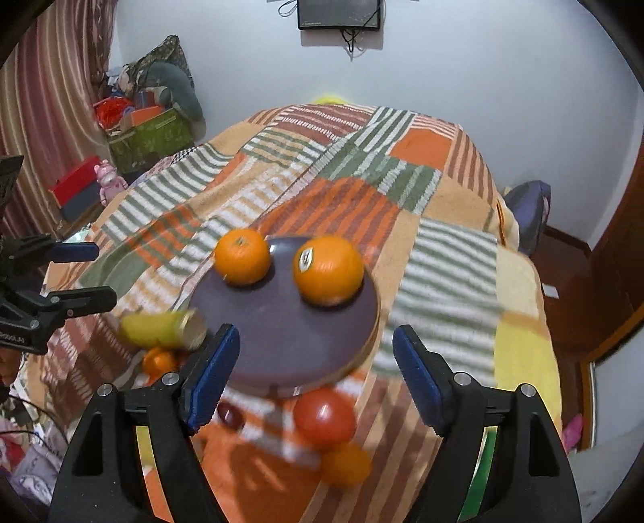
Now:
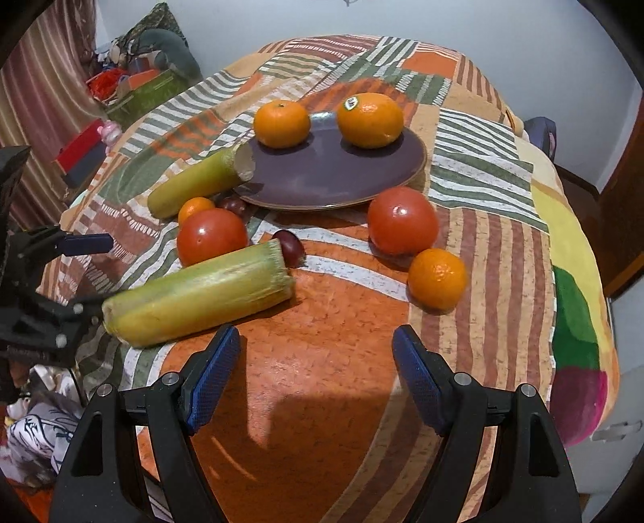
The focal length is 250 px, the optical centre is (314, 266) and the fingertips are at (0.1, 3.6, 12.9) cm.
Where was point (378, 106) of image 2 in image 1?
[336, 263]
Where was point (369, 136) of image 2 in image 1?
[323, 296]
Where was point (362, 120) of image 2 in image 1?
[315, 283]
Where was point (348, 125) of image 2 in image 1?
[302, 285]
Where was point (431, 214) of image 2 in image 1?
[352, 416]
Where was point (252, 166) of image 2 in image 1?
[203, 333]
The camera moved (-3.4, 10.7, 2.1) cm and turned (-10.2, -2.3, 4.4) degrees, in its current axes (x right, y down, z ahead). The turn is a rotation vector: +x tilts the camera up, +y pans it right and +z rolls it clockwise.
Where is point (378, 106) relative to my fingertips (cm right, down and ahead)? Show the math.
Same point in image 1: (336, 263)
Lens distortion: too large to triangulate
Depth by eye ≈ 19.0 cm
Right of the camera ≈ 5.9 cm
Down from the camera ≈ -14.8 cm
From the fingertips = (right, down, depth) − fingertips = (5.9, -14.8, 19.0) − (0.1, 3.6, 12.9) = (5.8, -18.4, 6.1) cm
If I closed now, would that point be between the fingertips? no
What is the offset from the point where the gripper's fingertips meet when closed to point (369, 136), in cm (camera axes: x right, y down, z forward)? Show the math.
Same point in image 1: (323, 296)
Lens distortion: too large to triangulate
Depth by eye ≈ 20.5 cm
Right of the camera ≈ 5.0 cm
Down from the camera ≈ -12.0 cm
From the fingertips = (right, down, depth) − fingertips = (5.0, -12.0, 20.5) − (0.1, 3.6, 12.9) = (4.9, -15.6, 7.6) cm
If I closed now, would that point be between the fingertips? no
